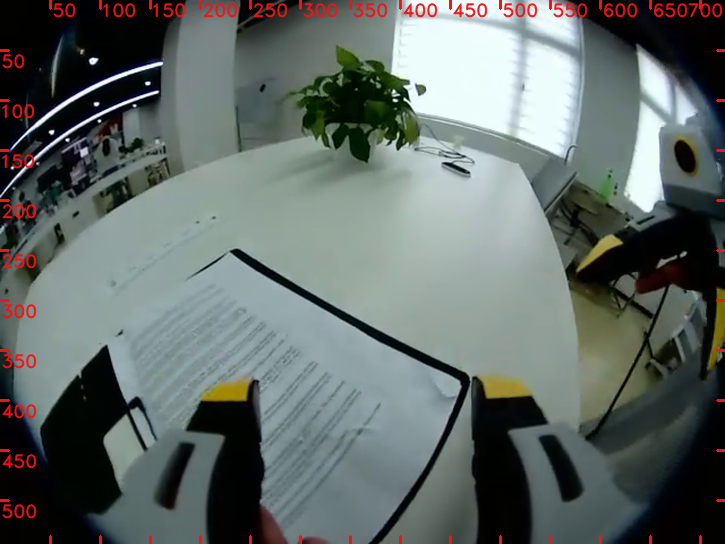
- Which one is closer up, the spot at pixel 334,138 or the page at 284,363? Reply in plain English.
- In this photo, of the spot at pixel 334,138 and the page at 284,363, the one closer to the camera is the page at 284,363.
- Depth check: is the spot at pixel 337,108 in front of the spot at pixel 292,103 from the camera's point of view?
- Yes.
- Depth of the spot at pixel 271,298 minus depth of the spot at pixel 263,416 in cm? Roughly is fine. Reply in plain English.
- The additional distance from the camera to the spot at pixel 271,298, beyond the spot at pixel 263,416, is 9 centimeters.
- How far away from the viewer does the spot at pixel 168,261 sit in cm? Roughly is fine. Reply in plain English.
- Seen from the camera, the spot at pixel 168,261 lies at a depth of 27 centimeters.
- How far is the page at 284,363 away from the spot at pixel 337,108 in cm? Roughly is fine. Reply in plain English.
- Going straight from the page at 284,363 to the spot at pixel 337,108 covers 63 centimeters.
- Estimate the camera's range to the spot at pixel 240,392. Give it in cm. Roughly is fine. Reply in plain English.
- The range from the camera to the spot at pixel 240,392 is 8 centimeters.
